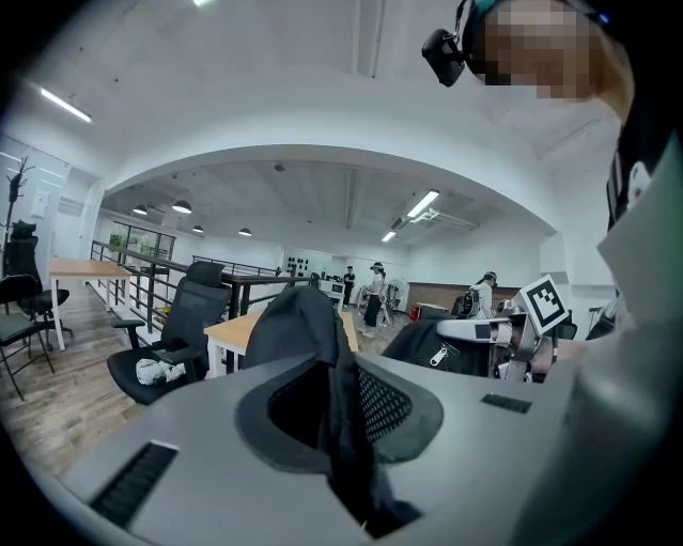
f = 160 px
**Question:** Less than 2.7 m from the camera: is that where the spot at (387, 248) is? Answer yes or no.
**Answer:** No

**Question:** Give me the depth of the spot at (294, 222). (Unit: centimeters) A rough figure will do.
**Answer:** 594 cm

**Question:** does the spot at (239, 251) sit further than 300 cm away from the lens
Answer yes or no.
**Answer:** Yes

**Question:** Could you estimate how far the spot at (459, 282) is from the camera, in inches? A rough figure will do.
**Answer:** 147 in

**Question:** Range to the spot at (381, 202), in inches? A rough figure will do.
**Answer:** 176 in

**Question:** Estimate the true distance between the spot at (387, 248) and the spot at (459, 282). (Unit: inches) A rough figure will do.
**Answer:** 117 in

